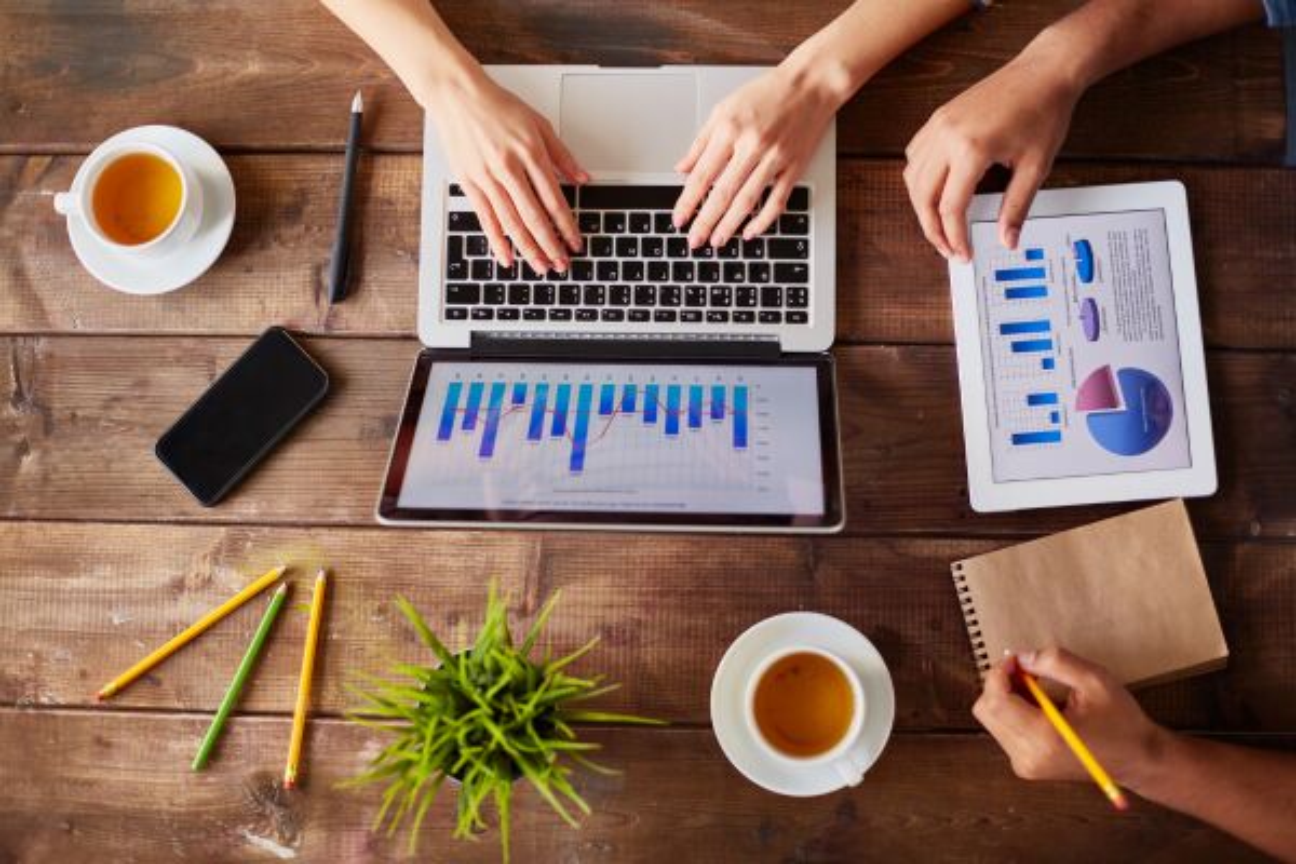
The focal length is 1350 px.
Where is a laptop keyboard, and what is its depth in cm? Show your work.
Location: (636, 268)
Edges: (446, 268), (808, 264)
Size in the image = √((808 − 446)² + (268 − 264)²) = 362 px
True size ≈ 28.4 cm
Distance = focal length × true size / size in the image = 1350 × 28.4 / 362 = 105.9 cm
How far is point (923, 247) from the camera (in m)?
1.079
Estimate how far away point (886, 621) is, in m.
1.028
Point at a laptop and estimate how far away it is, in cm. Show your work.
Location: (625, 340)
Edges: (534, 525), (750, 68)
Size in the image = √((750 − 534)² + (525 − 68)²) = 505 px
True size ≈ 39.4 cm
Distance = focal length × true size / size in the image = 1350 × 39.4 / 505 = 105.3 cm
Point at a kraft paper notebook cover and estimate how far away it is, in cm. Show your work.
Location: (1100, 597)
Edges: (960, 595), (1212, 601)
Size in the image = √((1212 − 960)² + (601 − 595)²) = 252 px
True size ≈ 18.8 cm
Distance = focal length × true size / size in the image = 1350 × 18.8 / 252 = 100.7 cm
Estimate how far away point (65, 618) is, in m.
1.058
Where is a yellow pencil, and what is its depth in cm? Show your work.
Location: (305, 685)
Edges: (288, 787), (322, 569)
Size in the image = √((322 − 288)² + (787 − 569)²) = 221 px
True size ≈ 16.7 cm
Distance = focal length × true size / size in the image = 1350 × 16.7 / 221 = 102.0 cm
